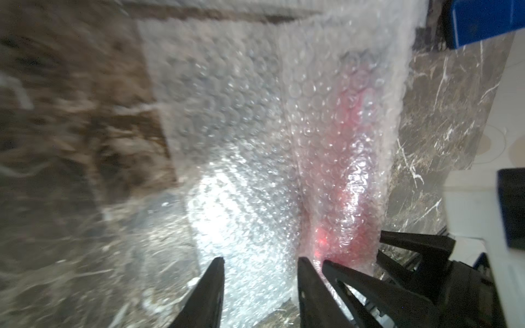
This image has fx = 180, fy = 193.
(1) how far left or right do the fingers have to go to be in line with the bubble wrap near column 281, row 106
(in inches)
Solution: For the bubble wrap near column 281, row 106: 0.7 inches to the right.
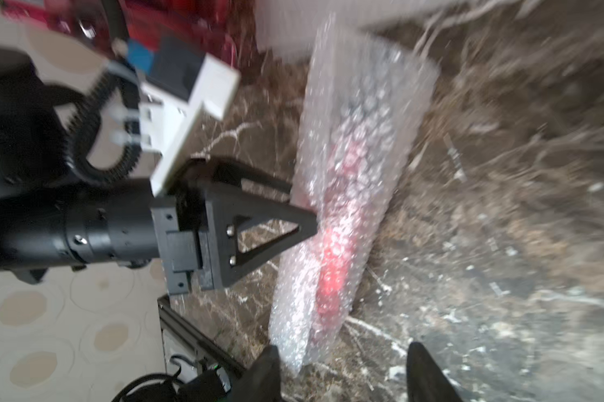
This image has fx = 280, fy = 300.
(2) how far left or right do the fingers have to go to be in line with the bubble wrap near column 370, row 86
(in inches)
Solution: For the bubble wrap near column 370, row 86: 0.7 inches to the right.
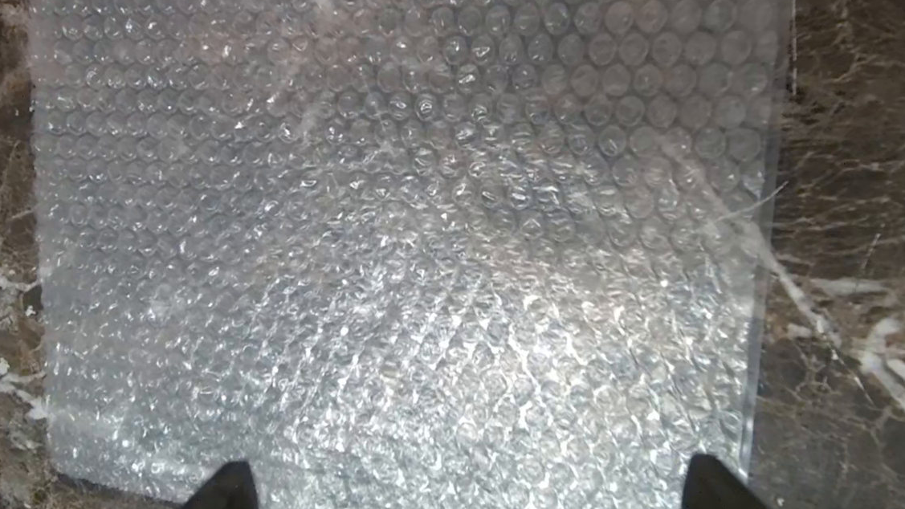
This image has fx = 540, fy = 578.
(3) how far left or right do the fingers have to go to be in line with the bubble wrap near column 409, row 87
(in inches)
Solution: For the bubble wrap near column 409, row 87: 0.9 inches to the left.
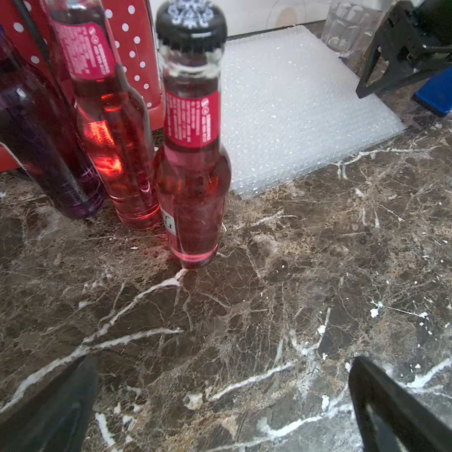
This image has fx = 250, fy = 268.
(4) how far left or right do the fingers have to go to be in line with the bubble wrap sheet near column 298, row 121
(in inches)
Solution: For the bubble wrap sheet near column 298, row 121: 4.5 inches to the right.
